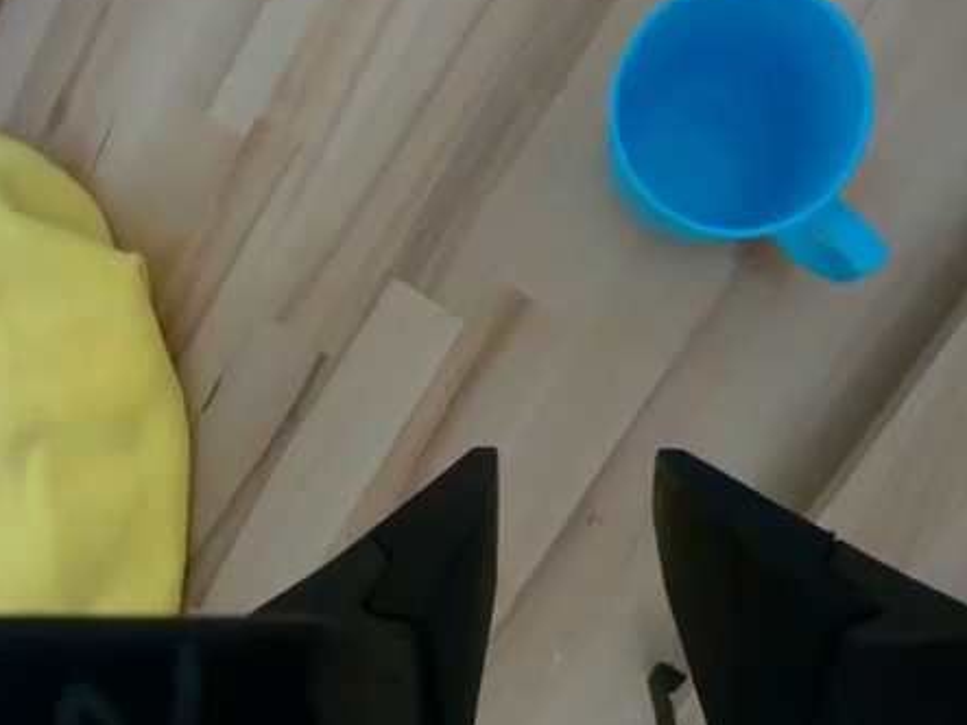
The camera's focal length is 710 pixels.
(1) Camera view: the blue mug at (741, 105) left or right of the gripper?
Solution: Right for the blue mug at (741, 105).
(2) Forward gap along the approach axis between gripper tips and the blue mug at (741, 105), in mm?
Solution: 236 mm forward.
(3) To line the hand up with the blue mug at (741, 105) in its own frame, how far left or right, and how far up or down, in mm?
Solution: Go 87 mm right and 57 mm up.
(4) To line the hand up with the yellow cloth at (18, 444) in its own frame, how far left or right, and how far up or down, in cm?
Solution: It's 25.2 cm left and 9.5 cm down.
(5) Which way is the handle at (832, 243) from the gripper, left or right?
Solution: Right, I think.
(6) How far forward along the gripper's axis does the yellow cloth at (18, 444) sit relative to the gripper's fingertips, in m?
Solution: The yellow cloth at (18, 444): 0.206 m.
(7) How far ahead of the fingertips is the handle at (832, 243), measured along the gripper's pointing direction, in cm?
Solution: Something like 15.3 cm.
